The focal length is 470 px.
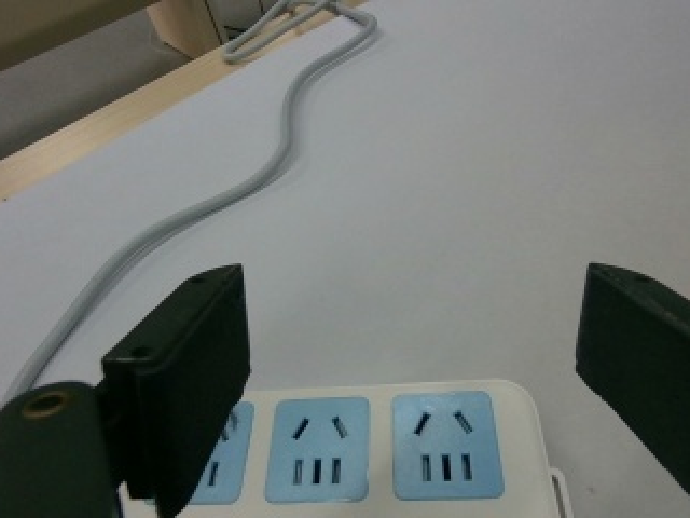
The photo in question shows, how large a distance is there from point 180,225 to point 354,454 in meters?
0.19

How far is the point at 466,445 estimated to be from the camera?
15.1 centimetres

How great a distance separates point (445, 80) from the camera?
34.3 centimetres

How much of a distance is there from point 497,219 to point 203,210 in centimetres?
17.4

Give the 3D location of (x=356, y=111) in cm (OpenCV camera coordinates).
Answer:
(0.9, -10.6, 33.6)

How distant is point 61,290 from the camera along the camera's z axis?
27.6 centimetres

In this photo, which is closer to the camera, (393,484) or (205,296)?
(205,296)

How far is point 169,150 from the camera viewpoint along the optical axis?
1.141 feet

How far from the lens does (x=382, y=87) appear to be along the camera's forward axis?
35.1 centimetres

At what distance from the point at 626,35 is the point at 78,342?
1.388 ft

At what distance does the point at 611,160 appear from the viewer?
260 millimetres

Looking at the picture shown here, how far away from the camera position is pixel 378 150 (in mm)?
303

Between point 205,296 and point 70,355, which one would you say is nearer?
point 205,296

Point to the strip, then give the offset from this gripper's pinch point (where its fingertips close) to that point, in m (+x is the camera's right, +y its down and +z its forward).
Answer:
[374,447], offset (-0.008, 0.056, 0.045)

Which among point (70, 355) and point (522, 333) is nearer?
point (522, 333)

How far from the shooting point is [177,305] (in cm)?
8.5

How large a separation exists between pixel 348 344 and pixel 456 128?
0.550ft

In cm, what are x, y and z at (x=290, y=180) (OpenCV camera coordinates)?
(-3.4, -5.0, 30.0)
